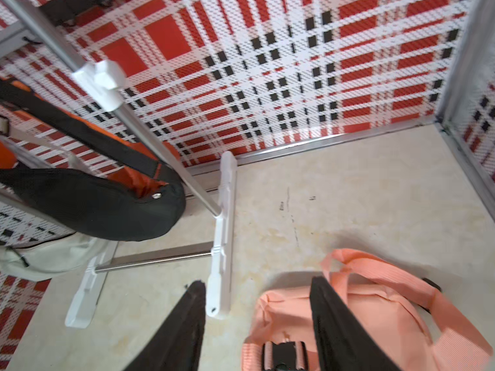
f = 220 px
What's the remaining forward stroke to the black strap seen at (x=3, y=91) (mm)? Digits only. 208
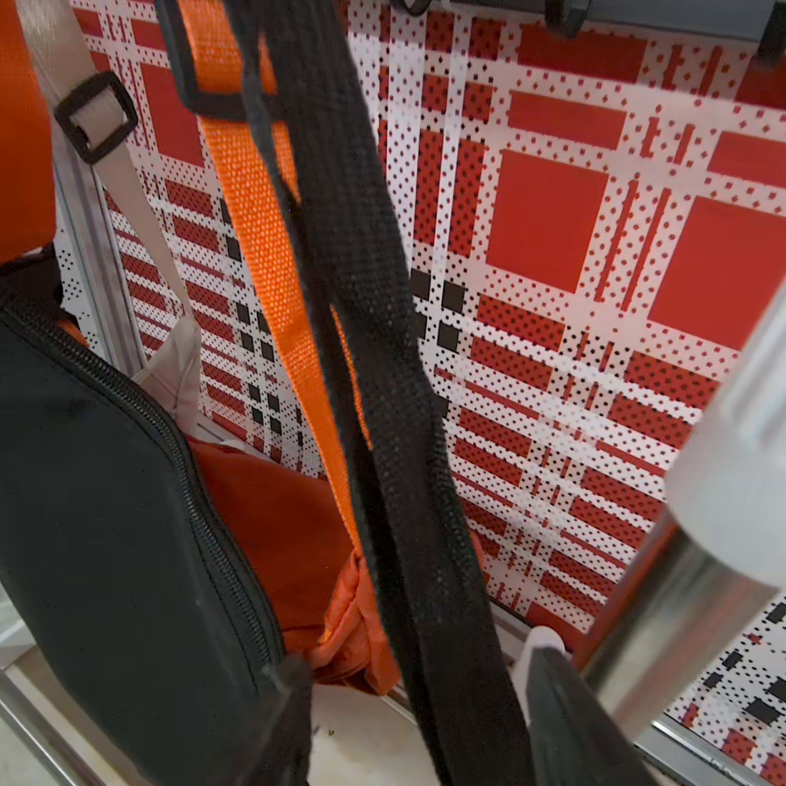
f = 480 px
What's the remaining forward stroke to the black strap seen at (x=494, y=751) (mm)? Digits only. 15
